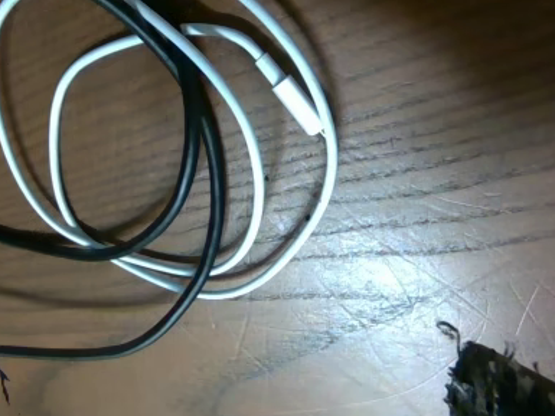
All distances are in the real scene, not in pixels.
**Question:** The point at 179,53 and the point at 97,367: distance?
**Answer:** 0.14 m

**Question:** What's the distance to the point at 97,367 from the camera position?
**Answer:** Estimated at 0.19 m.

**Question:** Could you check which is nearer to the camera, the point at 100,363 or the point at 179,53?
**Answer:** The point at 179,53 is closer to the camera.

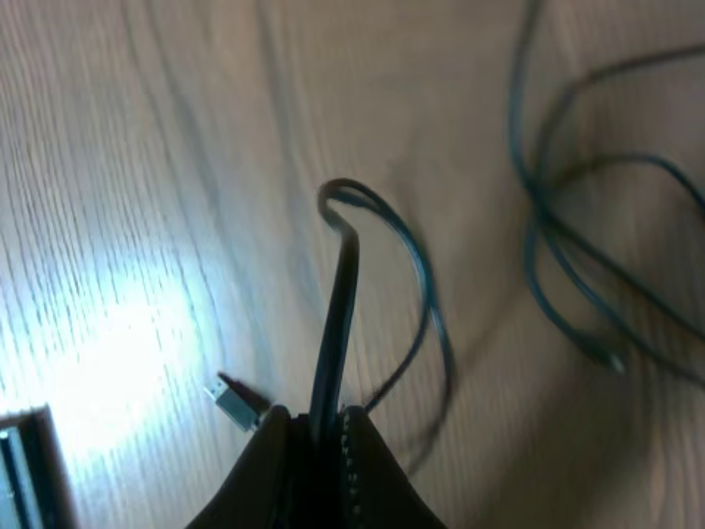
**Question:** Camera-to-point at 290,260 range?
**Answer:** Depth: 0.31 m.

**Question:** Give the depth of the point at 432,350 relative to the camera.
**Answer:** Approximately 0.32 m.

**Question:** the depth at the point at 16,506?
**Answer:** It's about 0.28 m away.

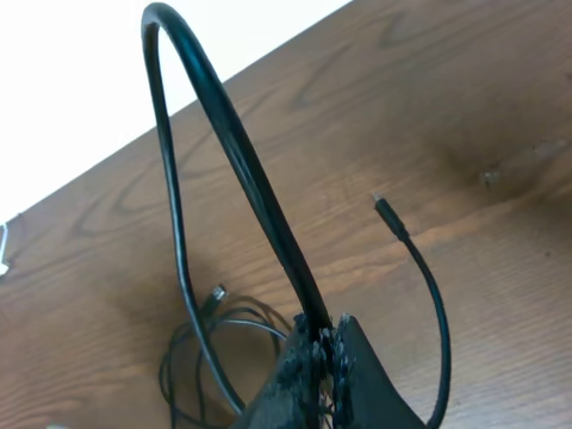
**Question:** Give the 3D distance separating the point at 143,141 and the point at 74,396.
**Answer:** My estimate is 0.37 m.

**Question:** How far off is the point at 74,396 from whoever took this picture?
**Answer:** 0.52 m.

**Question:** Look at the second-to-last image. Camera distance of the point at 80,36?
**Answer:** Approximately 0.29 m.

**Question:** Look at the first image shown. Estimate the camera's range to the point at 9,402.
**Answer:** The point at 9,402 sits about 0.22 m away.

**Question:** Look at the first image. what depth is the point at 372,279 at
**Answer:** 0.15 m or so.

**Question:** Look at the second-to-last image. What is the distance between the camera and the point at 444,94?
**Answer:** Around 0.31 m.

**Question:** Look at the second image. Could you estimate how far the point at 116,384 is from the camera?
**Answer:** Roughly 0.30 m.

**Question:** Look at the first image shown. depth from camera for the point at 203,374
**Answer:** Looks like 0.18 m.

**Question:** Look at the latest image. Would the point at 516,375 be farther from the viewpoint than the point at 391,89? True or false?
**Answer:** False

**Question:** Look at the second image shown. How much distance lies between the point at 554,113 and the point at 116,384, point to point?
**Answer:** Roughly 0.34 m.

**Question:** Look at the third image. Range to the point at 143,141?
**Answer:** Roughly 0.62 m.

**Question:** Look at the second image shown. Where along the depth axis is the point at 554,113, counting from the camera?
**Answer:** Maybe 0.32 m.

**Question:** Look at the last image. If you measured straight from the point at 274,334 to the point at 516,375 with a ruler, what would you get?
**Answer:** The distance is about 0.23 m.

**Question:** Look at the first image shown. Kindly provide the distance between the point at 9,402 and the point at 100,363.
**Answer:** 0.07 m or so.

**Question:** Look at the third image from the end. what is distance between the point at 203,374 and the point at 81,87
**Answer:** Around 0.12 m, point to point.

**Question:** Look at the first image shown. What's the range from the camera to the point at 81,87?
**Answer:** About 0.14 m.

